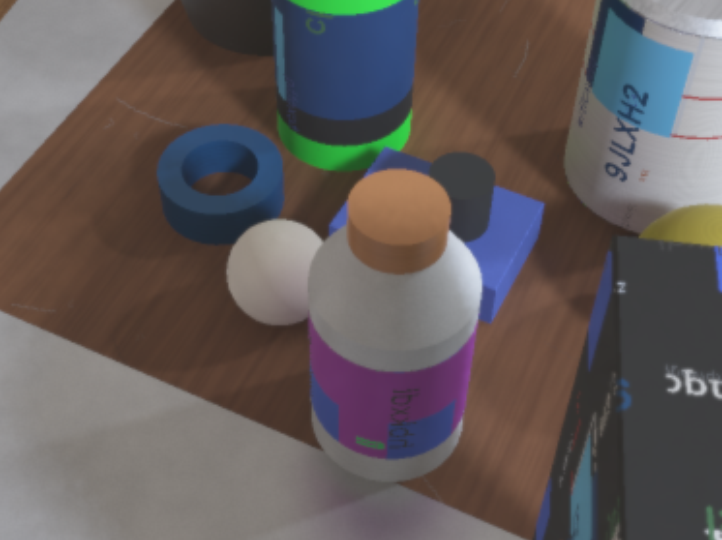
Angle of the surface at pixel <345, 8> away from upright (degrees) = 1
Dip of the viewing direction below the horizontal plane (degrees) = 51
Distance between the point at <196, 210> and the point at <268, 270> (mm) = 57
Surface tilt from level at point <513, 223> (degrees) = 0
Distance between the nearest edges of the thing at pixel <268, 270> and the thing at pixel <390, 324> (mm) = 16
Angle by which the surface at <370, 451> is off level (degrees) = 89
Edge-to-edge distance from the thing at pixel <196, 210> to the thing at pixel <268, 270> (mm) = 17
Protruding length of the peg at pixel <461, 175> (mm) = 25
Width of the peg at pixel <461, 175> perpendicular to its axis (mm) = 25
